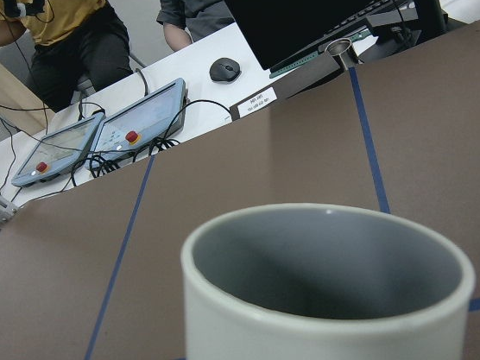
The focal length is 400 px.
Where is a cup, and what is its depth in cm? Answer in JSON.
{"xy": [327, 293], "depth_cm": 15.3}
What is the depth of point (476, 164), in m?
0.422
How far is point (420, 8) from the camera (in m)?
0.638
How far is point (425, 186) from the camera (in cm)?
43.5
